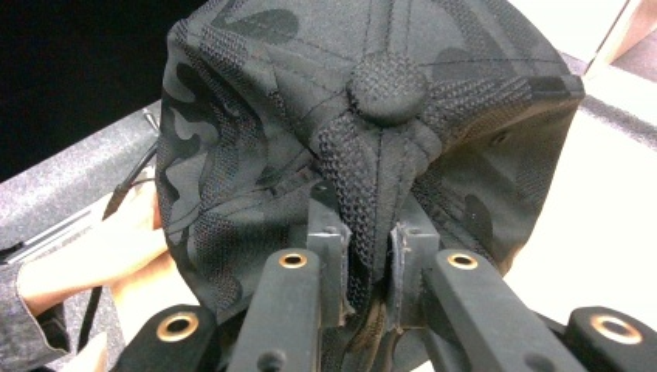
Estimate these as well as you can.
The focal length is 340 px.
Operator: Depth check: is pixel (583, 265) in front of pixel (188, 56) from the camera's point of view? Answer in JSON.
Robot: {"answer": false}
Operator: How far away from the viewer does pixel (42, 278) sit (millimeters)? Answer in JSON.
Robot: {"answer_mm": 298}
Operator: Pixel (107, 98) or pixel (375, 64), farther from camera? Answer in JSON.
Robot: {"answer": "pixel (107, 98)"}
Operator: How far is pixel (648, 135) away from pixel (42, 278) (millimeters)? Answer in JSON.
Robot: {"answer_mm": 1640}
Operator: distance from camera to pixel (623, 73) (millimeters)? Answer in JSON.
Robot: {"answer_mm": 1312}
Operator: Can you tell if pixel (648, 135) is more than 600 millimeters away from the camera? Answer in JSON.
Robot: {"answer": true}
